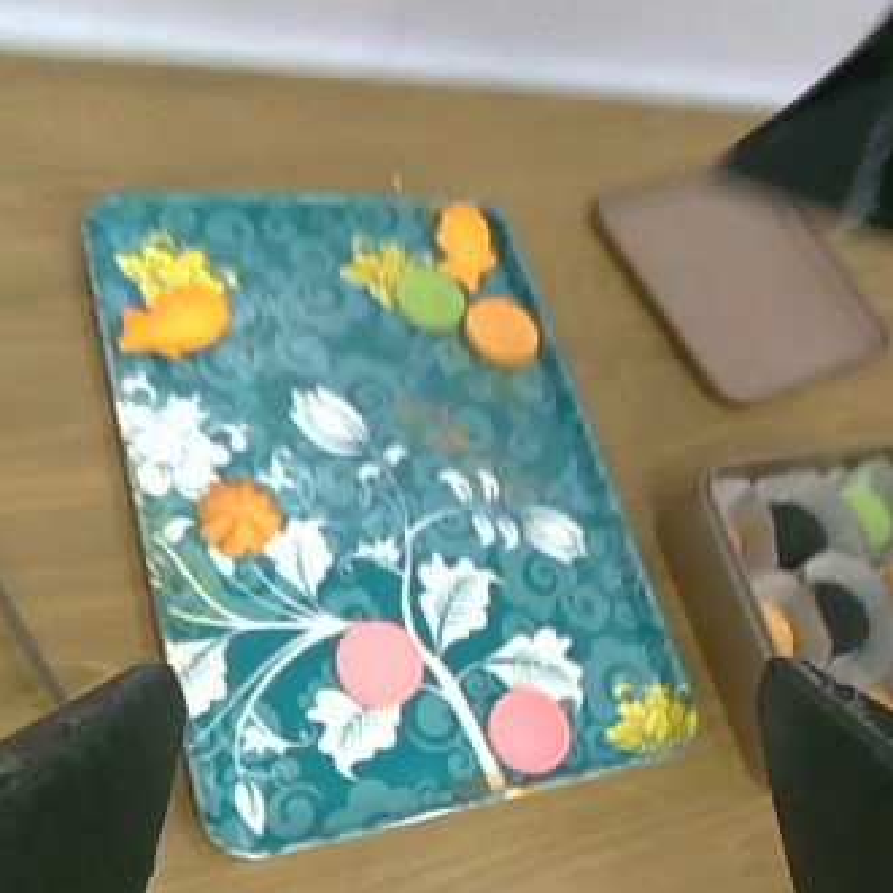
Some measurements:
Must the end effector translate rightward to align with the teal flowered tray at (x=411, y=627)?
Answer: no
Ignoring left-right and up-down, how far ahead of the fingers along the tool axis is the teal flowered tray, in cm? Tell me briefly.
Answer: 23.7 cm along the approach axis.
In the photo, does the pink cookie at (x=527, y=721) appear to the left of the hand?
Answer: no
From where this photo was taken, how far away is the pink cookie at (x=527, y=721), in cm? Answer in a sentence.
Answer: The depth is 53.5 cm.
